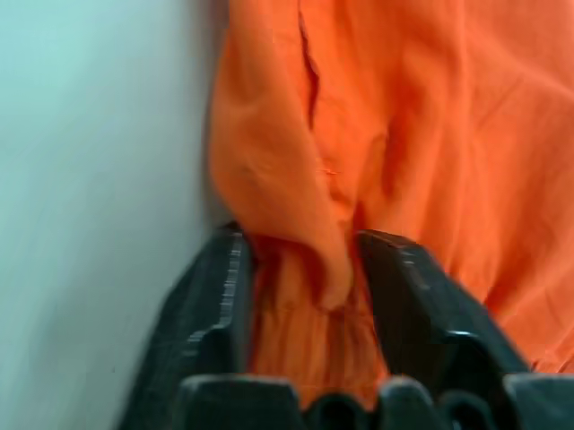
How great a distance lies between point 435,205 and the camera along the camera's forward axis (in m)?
0.11

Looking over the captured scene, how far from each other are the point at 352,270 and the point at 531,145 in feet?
0.28

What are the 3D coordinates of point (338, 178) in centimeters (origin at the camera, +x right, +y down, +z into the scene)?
(1.5, -1.0, 9.8)

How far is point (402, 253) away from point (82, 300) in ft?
0.25

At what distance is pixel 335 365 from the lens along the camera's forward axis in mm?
97

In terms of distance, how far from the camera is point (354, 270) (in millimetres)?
95

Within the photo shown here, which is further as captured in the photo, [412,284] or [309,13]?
[309,13]

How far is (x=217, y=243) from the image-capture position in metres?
0.08

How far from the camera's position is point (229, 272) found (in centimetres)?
7.0

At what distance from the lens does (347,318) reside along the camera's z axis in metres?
0.10

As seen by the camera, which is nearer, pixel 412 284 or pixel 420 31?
pixel 412 284

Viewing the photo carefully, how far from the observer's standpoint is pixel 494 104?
122 mm

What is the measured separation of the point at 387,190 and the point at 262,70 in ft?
0.16

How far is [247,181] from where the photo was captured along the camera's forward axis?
3.33 inches

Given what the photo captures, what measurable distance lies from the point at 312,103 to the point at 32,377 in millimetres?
95

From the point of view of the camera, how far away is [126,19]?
0.09 m

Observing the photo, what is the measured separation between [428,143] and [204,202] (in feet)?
0.22

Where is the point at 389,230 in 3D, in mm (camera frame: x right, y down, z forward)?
(31, 5, 102)

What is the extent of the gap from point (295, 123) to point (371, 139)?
3.4 cm

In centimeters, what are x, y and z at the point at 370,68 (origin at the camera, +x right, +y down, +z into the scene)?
(2.6, -4.4, 10.6)

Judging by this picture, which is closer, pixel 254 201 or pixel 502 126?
pixel 254 201
